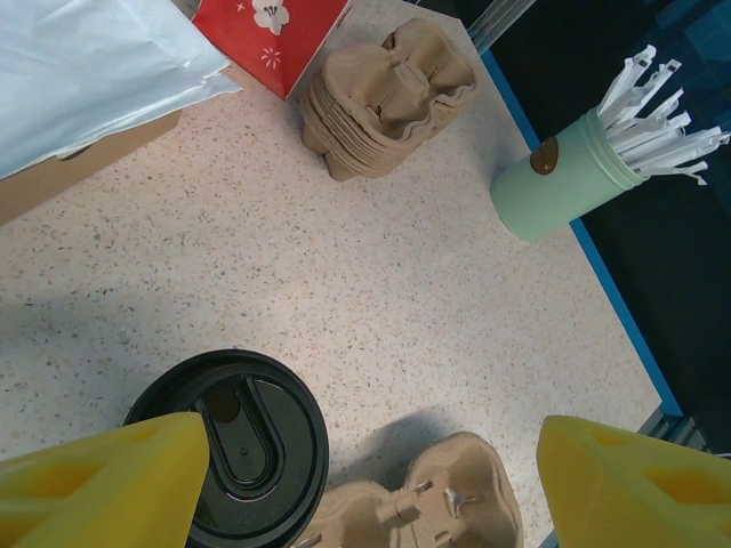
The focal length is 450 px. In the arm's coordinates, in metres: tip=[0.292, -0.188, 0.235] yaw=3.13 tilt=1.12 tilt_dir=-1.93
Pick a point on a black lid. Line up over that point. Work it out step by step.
Black lid: pixel (263, 417)
Going straight down, the gripper lands at: (216, 476)
Error right in the picture ≈ 0.016 m
Error up in the picture ≈ 0.024 m
Picture right, in the arm's axes = (cos(yaw), sin(yaw)) = (cos(3.13), sin(3.13)) = (-1.000, 0.012)
Picture up, in the arm's axes = (-sin(yaw), cos(yaw)) = (-0.012, -1.000)
Move = error right × picture right + error up × picture up = 0.016 × (-1.000, 0.012) + 0.024 × (-0.012, -1.000) = (-0.016, -0.024) m
New position = tip + move = (0.292, -0.188) + (-0.016, -0.024) = (0.276, -0.212) m
Distance to move = √((-0.016)² + (-0.024)²) = 0.029 m
Lined up already (within 0.02 m)? 0.029 ≥ 0.02, so no
